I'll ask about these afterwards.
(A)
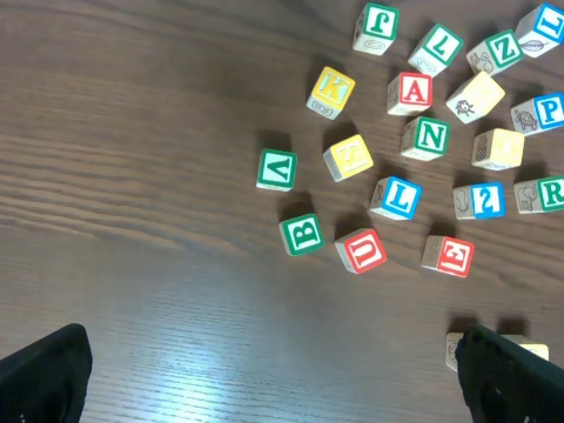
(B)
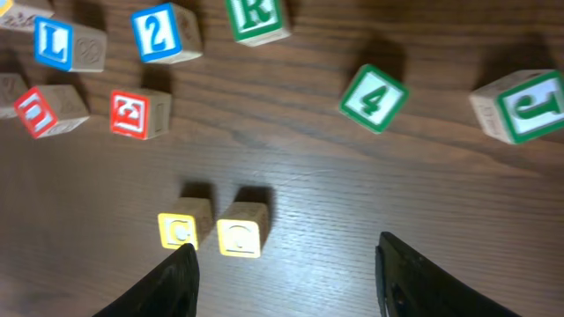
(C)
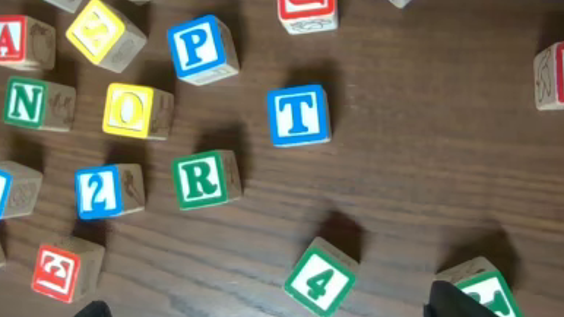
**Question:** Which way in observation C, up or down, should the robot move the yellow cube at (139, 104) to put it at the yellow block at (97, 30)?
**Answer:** Up.

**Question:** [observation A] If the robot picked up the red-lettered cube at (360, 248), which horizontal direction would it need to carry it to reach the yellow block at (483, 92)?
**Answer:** Right.

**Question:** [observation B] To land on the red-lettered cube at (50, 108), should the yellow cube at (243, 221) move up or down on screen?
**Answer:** Up.

